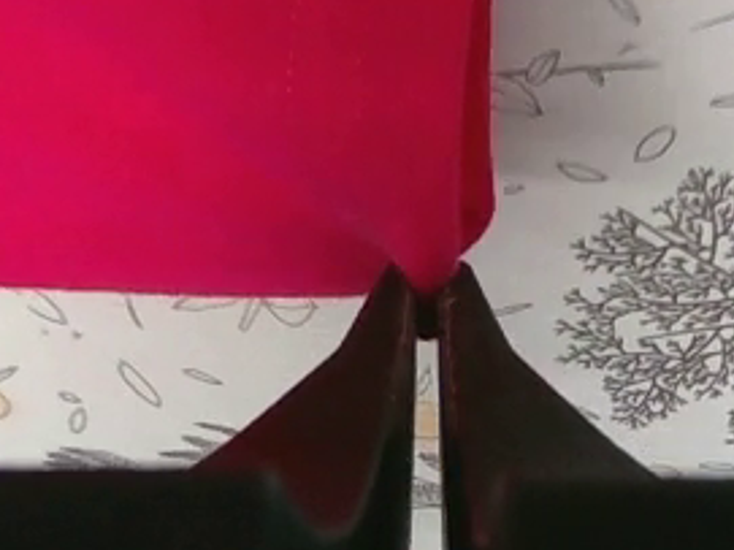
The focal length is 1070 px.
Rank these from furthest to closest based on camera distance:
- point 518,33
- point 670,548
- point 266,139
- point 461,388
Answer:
point 266,139 → point 518,33 → point 461,388 → point 670,548

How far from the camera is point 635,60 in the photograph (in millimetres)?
149

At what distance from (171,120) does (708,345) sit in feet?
0.322

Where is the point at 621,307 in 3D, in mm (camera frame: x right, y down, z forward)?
(43, 5, 180)

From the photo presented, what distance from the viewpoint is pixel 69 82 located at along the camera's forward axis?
17.3 centimetres

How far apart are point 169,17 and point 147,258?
4.7 cm

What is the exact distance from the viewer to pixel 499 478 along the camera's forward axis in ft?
0.252

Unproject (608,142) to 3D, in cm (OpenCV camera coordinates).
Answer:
(3.7, -2.0, 15.8)

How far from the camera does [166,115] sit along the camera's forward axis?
0.173 m

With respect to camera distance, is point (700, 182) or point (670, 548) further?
point (700, 182)

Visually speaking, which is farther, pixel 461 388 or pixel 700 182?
pixel 700 182

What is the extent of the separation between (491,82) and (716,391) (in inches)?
2.89

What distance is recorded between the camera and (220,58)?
0.165 metres

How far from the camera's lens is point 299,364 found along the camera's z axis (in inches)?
7.95

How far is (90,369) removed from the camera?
0.212m

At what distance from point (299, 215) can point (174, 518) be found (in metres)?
0.144

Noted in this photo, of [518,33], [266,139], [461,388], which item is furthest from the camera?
[266,139]

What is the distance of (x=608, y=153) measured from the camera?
160 mm

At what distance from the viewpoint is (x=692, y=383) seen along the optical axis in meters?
0.189

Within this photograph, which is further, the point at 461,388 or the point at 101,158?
the point at 101,158

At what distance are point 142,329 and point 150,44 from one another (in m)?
0.059

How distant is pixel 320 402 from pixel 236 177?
0.285ft

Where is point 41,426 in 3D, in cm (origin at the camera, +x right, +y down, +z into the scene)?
(-6.6, 3.0, 22.6)
